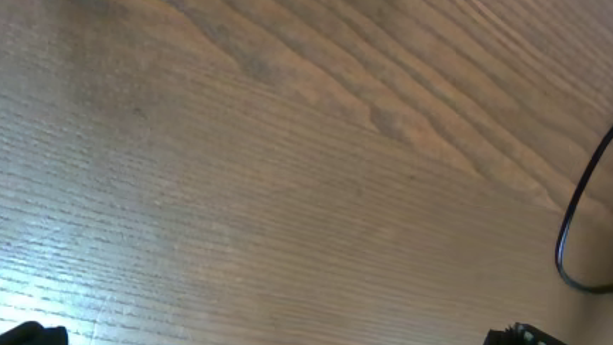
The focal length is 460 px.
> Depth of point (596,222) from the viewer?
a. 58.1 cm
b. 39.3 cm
b
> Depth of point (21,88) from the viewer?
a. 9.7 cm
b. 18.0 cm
b
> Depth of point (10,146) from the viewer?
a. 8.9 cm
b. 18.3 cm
b
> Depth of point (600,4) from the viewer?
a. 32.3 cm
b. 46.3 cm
a
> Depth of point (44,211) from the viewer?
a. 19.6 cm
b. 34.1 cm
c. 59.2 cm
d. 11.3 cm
a
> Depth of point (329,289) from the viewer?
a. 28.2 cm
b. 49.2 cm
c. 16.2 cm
a
